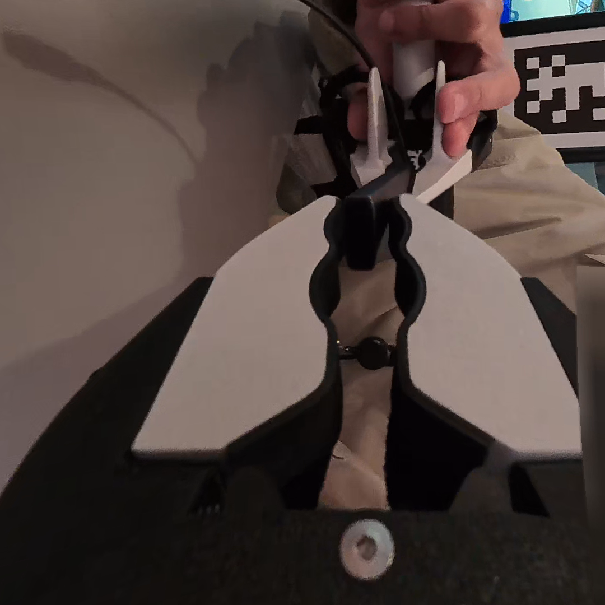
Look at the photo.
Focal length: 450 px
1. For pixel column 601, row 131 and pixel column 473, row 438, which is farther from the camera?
pixel column 601, row 131
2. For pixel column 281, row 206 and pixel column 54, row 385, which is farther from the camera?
pixel column 281, row 206
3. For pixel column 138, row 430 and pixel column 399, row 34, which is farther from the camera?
pixel column 399, row 34
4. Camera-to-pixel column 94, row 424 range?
approximately 0.075 meters
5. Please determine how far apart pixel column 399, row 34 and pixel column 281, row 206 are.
approximately 0.213 meters
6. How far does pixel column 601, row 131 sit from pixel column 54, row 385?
approximately 0.708 meters
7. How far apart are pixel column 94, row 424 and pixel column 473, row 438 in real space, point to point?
approximately 0.055 meters
